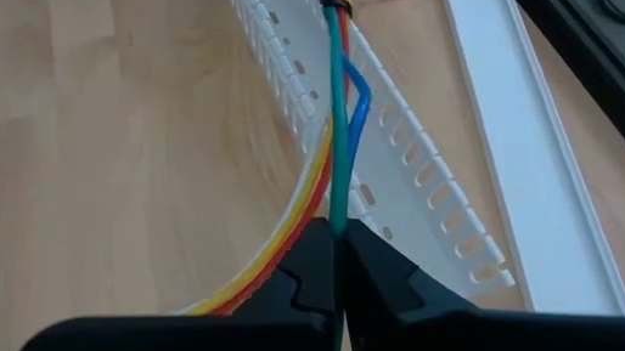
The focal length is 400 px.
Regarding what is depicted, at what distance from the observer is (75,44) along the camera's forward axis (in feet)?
0.884

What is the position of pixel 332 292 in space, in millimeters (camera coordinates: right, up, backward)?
(3, -20, -67)

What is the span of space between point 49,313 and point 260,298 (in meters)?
0.186

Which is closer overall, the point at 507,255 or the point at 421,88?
the point at 507,255

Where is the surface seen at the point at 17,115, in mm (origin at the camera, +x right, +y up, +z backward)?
(-188, 38, -241)

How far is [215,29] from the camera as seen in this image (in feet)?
0.932

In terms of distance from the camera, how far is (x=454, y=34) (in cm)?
29.6

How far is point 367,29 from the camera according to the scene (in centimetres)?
29.3

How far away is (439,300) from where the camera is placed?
64 millimetres

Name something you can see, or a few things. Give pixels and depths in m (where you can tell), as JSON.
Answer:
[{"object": "cables", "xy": [338, 131]}, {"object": "white duct", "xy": [412, 156], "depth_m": 0.249}]

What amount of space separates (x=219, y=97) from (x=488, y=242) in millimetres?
184

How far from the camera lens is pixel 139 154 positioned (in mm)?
236

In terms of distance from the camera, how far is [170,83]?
10.25 inches

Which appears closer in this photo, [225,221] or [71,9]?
[225,221]

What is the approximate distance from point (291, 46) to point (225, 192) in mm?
118

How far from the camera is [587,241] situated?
230 millimetres

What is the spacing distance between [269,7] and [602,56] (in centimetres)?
23.2

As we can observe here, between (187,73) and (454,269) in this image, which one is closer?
(454,269)
